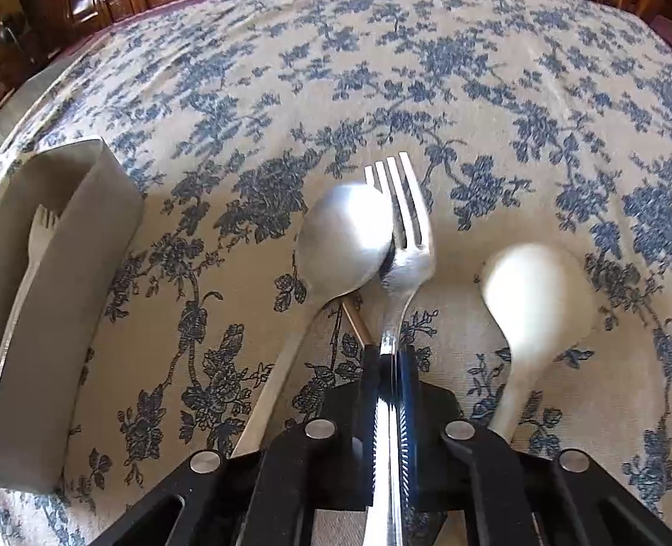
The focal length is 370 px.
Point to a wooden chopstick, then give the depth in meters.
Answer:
(356, 323), 0.156 meters

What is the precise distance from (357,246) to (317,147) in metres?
0.10

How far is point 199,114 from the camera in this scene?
0.26 meters

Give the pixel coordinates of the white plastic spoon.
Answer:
(537,295)

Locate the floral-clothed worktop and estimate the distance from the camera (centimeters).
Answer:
[510, 62], 24.7 centimeters

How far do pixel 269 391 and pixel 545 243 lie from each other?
146 mm

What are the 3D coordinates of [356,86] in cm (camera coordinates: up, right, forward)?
(13.5, 1.2, 24.4)

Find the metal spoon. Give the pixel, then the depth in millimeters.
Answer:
(346, 238), 154 millimeters

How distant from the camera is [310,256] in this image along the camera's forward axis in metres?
0.16

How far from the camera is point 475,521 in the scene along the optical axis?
2.04 inches

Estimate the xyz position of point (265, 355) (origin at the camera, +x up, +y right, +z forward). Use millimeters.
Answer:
(-36, -31, 155)

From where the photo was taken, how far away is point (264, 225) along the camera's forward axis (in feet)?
0.63

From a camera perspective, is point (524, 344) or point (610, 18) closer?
point (524, 344)

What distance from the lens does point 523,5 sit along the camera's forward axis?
1.057 feet

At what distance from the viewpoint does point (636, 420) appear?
0.11 meters

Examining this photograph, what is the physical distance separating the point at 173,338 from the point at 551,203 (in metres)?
0.21

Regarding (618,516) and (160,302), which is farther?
(160,302)

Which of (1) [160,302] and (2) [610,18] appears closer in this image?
(1) [160,302]

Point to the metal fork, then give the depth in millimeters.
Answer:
[404, 247], 149 millimeters

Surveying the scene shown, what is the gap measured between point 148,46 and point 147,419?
49.7 centimetres

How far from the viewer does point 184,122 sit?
0.26 meters

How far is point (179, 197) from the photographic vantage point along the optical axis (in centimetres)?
21.6
